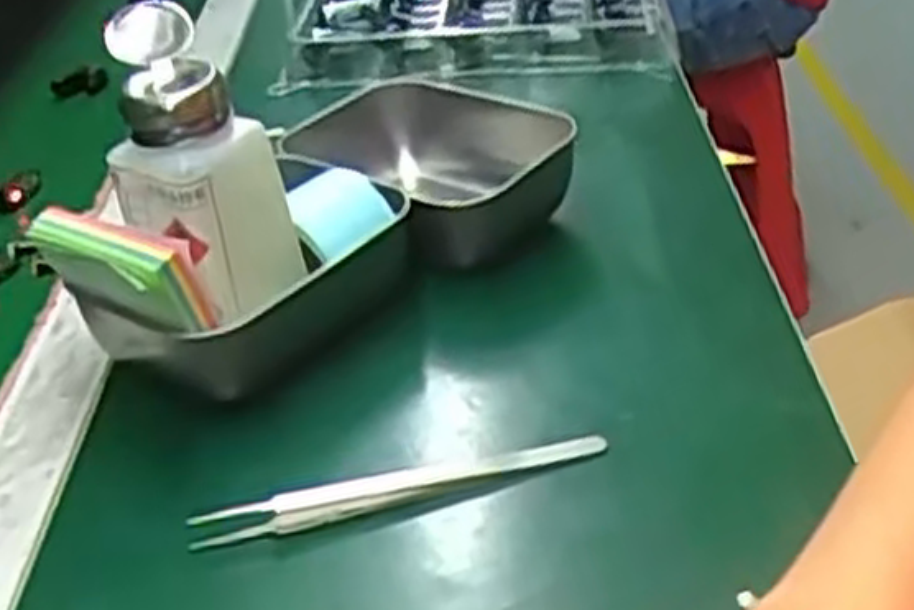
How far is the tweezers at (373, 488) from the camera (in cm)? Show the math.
Edges: (195, 524), (604, 438)
Actual span across the line of sight ~ 15.4 cm
Span in pixels = sqrt((604 - 195)**2 + (524 - 438)**2) = 418 px
Focal length ~ 1260 px
Depth = focal length * actual span / span in pixels = 1260 * 15.4 / 418 = 46.4 cm
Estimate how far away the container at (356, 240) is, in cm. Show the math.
Edges: (110, 359), (562, 111)
Actual span across the line of sight ~ 24.0 cm
Span in pixels = sqrt((562 - 110)**2 + (359 - 111)**2) = 516 px
Depth = focal length * actual span / span in pixels = 1260 * 24.0 / 516 = 58.6 cm
